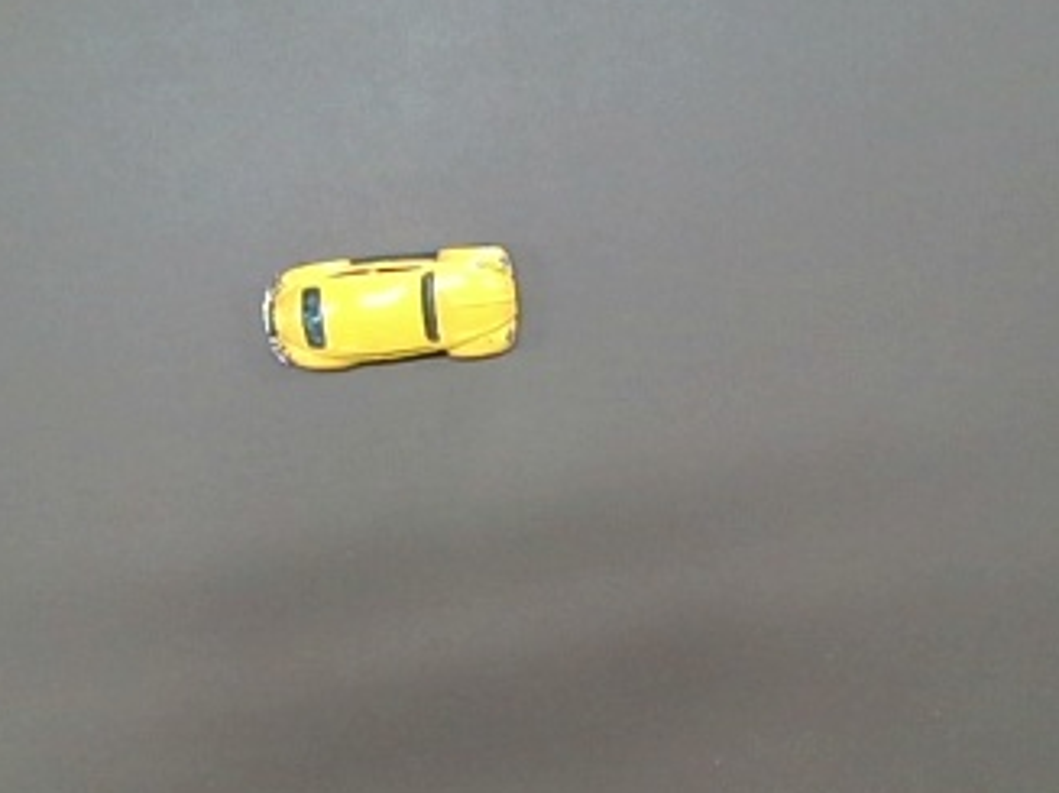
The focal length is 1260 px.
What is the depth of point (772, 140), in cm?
55.1
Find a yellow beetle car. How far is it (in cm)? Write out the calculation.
Position in the image: (390, 305)
Edge pixels: (267, 320), (518, 298)
Apparent span = sqrt((518 - 267)**2 + (320 - 298)**2) = 252 px
Real span ~ 11.0 cm
Distance = focal length * real span / apparent span = 1260 * 11.0 / 252 = 55.0 cm
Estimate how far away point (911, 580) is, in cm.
58.7
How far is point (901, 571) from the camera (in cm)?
58.6
